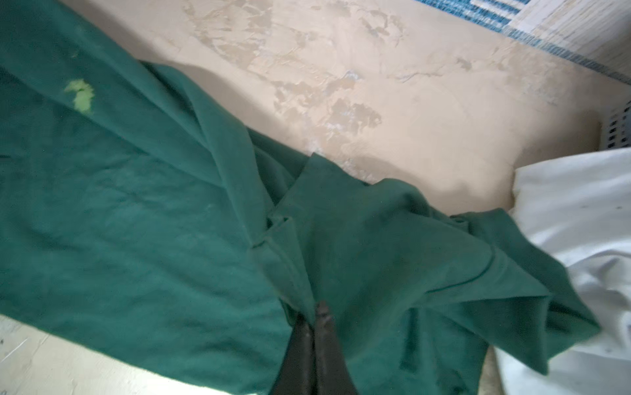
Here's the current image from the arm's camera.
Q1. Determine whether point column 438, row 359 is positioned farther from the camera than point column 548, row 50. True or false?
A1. false

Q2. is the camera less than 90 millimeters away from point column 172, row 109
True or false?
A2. false

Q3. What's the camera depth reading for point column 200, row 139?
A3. 199 millimeters

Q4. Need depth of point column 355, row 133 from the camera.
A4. 256 millimeters

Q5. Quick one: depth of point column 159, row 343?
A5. 191 millimeters

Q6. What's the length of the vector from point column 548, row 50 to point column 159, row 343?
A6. 623 millimeters

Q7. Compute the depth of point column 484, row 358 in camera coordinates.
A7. 217 millimeters

